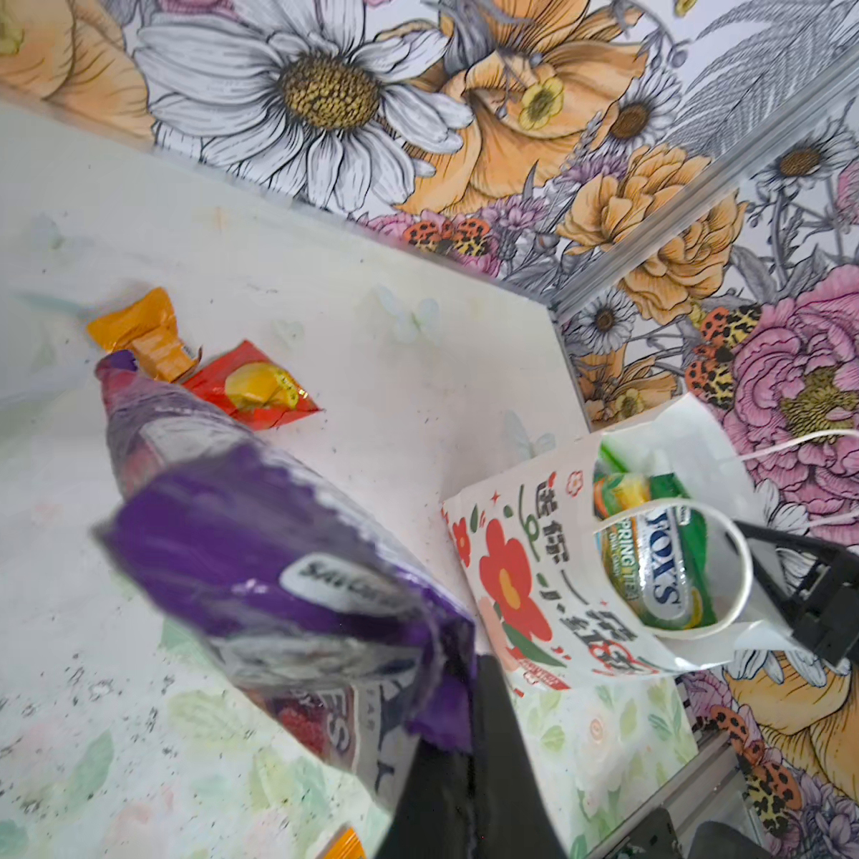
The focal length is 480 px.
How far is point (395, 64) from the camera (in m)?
0.521
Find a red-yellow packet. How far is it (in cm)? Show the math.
Position in the image: (243, 383)
Endpoints: (212, 360), (289, 421)
Apparent size = √((289 - 212)² + (421 - 360)²) = 98 px
Real size ≈ 8.4 cm
Depth = focal length × real size / apparent size = 480 × 8.4 / 98 = 41.1 cm
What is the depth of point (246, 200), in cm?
56.0
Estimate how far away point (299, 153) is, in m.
0.582
